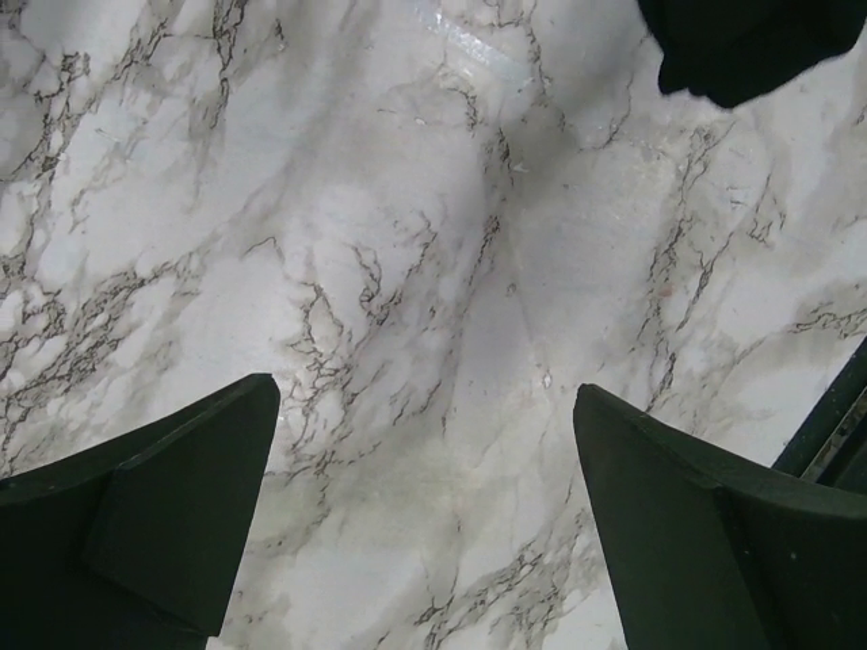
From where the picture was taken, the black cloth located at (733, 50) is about 11.0 centimeters away.
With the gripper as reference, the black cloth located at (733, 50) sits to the right.
